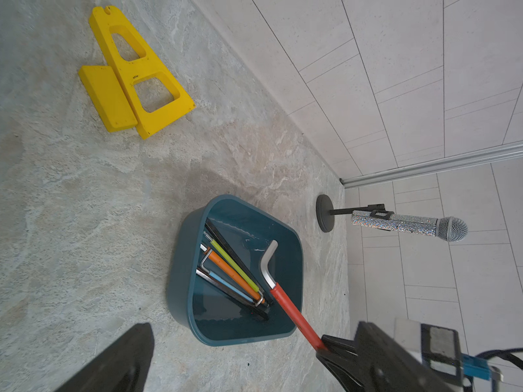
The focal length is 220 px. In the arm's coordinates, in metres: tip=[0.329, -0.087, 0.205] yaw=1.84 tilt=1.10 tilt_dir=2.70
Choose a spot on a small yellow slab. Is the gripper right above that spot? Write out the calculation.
Small yellow slab: pixel (99, 80)
Where the gripper would land: (98, 298)
Gap right in the image ~ -0.037 m
Gap up in the image ~ 0.200 m
Image right, in the arm's axes = (cos(yaw), sin(yaw)) = (cos(1.84), sin(1.84)) = (-0.266, 0.964)
Image up, in the arm's axes = (-sin(yaw), cos(yaw)) = (-0.964, -0.266)
Move = gap right * image right + gap up * image up = -0.037 * (-0.266, 0.964) + 0.200 * (-0.964, -0.266) = (-0.183, -0.089) m
Goal = tip + move = (0.329, -0.087) + (-0.183, -0.089) = (0.146, -0.176) m
Length of the move = sqrt((-0.183)**2 + (-0.089)**2) = 0.203 m
Lined up (within 0.02 m)? 0.203 >= 0.02, so no
